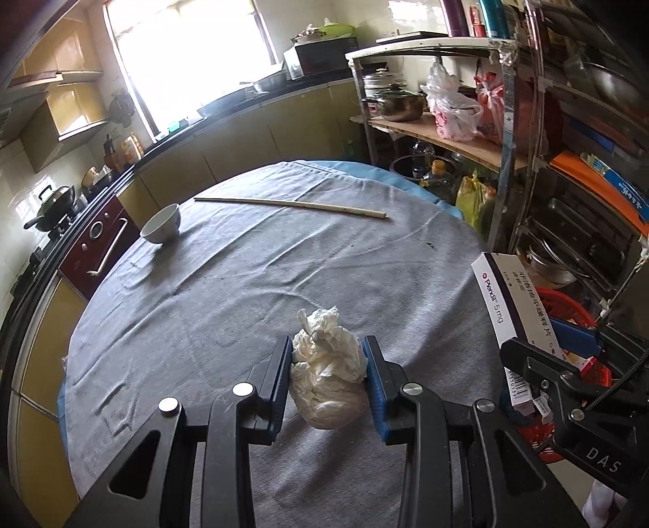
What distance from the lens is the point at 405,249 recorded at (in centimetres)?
30.1

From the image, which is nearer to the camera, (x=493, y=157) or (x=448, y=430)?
(x=448, y=430)

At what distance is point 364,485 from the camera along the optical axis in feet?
0.48

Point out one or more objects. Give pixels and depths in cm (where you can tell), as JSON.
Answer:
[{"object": "crumpled white tissue wad", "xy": [327, 378], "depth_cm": 9.8}, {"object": "grey tablecloth", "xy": [243, 284], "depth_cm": 33.4}, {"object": "long wooden stick", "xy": [290, 203], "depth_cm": 44.2}, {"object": "box", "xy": [511, 305], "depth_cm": 12.2}, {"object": "white bowl", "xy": [161, 224]}]

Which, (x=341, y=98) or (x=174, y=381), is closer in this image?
(x=174, y=381)

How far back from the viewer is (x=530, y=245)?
52.1cm

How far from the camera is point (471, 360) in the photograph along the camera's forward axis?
18.8 centimetres

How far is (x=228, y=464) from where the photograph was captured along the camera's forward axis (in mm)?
46

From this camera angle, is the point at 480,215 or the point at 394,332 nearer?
the point at 394,332

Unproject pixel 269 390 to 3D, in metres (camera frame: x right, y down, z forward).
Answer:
(-0.019, 0.039, 0.080)

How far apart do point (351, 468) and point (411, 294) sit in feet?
0.60

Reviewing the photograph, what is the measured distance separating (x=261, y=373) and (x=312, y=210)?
35.6 centimetres

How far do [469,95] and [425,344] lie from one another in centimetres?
73.1

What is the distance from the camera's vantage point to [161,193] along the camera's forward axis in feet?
4.13

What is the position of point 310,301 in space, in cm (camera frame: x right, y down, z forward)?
(-1.6, 2.6, 28.6)

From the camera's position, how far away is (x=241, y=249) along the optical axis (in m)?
0.39

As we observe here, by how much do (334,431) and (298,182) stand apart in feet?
1.54

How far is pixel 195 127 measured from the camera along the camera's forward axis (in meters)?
1.11
